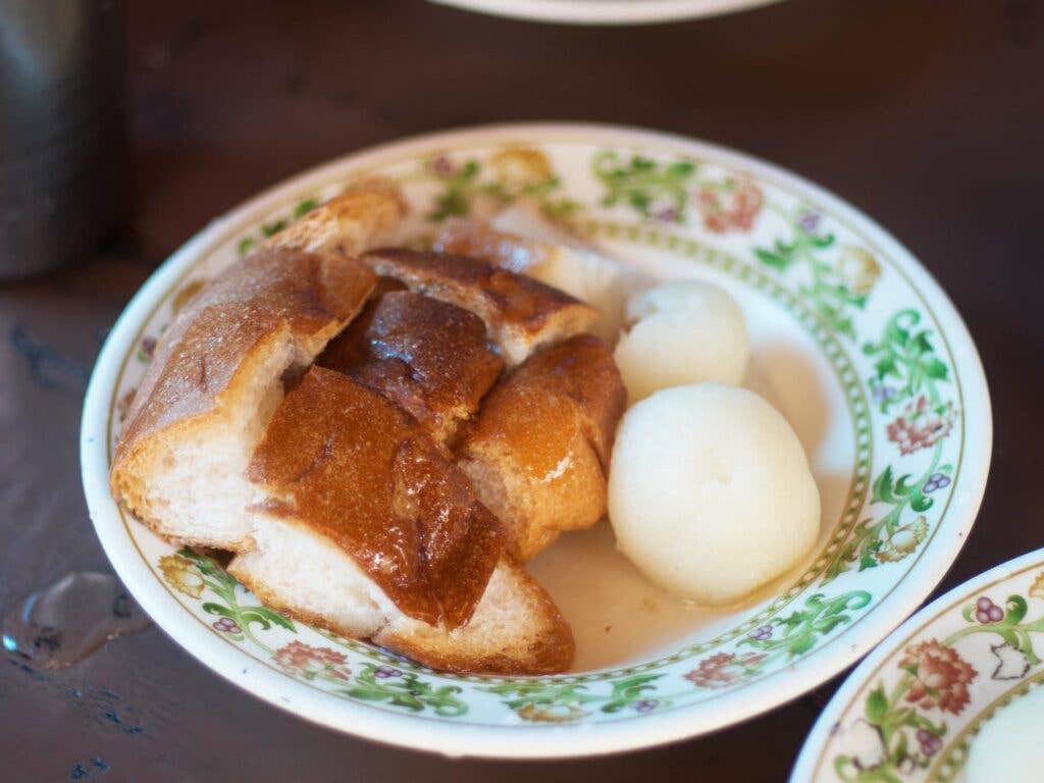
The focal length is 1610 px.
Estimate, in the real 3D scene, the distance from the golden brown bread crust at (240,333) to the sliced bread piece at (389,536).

5.4 cm

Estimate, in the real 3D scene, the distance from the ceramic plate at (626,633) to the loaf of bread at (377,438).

6.8 cm

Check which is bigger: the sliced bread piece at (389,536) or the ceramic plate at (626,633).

the ceramic plate

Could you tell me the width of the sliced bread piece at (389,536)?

4.1 cm

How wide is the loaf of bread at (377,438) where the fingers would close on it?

9.4 cm

